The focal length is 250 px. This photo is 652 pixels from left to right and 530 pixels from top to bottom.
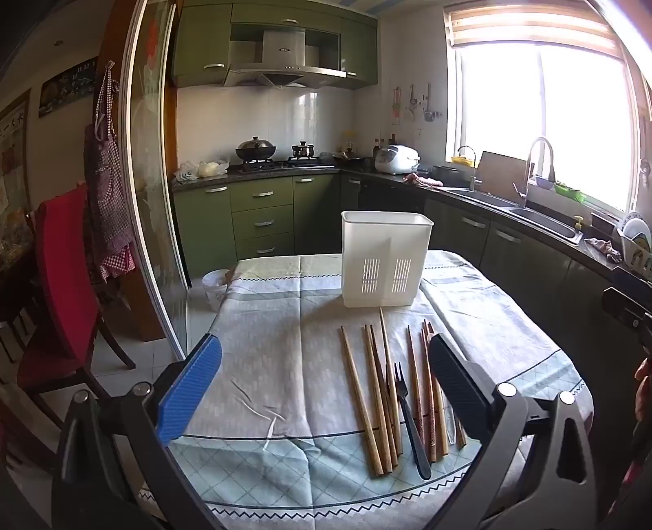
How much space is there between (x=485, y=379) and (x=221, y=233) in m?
1.84

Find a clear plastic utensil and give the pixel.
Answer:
(450, 424)

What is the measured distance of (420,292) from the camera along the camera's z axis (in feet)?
1.57

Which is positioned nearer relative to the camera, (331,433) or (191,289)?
(331,433)

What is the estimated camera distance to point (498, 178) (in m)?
1.19

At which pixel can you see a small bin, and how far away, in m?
(214,285), 1.565 m

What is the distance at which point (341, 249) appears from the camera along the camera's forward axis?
224.1 cm

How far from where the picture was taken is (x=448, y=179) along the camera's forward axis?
1.46 meters

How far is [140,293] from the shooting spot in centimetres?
109.0

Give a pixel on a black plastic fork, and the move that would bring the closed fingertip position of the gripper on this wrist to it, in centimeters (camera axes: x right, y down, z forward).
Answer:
[412, 424], offset (10.0, 14.3, 10.1)

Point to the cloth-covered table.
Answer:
(277, 334)

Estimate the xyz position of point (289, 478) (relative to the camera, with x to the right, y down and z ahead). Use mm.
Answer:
(-34, 206, 178)

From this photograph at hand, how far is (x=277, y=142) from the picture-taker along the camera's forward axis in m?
2.07

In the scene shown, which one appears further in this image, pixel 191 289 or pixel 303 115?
pixel 303 115

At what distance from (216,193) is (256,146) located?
48.3 centimetres

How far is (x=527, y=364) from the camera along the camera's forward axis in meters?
0.28

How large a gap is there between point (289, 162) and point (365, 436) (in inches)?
81.41

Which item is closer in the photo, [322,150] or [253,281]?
[253,281]

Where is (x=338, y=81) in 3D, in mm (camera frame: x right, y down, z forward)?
(126, -1701, 1836)

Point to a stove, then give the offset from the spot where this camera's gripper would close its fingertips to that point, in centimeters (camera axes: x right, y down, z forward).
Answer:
(277,165), offset (-37.1, -85.1, 173.4)

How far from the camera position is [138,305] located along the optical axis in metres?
1.11

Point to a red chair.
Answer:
(61, 285)

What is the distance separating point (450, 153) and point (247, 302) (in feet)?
5.92
